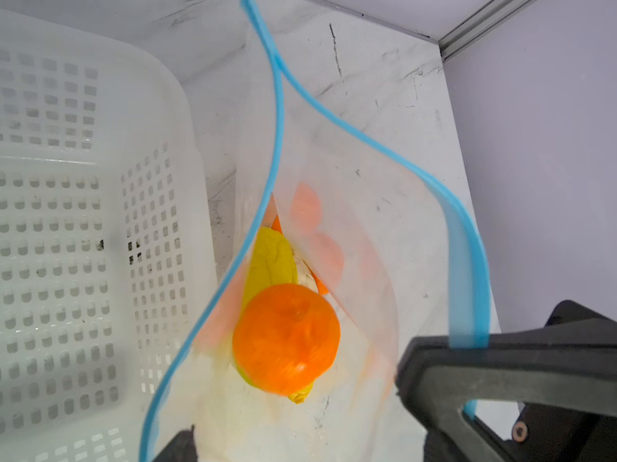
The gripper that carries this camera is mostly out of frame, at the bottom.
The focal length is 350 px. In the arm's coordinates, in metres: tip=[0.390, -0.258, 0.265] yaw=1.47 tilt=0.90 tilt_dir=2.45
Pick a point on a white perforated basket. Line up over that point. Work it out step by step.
White perforated basket: pixel (24, 264)
Spot straight below the gripper: (143, 385)
Error right in the image ≈ -0.087 m
Error up in the image ≈ 0.083 m
Image right, in the arm's axes = (cos(yaw), sin(yaw)) = (cos(1.47), sin(1.47)) = (0.101, 0.995)
Image up, in the arm's axes = (-sin(yaw), cos(yaw)) = (-0.995, 0.101)
Move = error right * image right + error up * image up = -0.087 * (0.101, 0.995) + 0.083 * (-0.995, 0.101) = (-0.091, -0.078) m
New position = tip + move = (0.390, -0.258) + (-0.091, -0.078) = (0.299, -0.336) m
Distance to move = sqrt((-0.091)^2 + (-0.078)^2) = 0.120 m
Lined up before the move (within 0.02 m)? 0.120 >= 0.02, so no
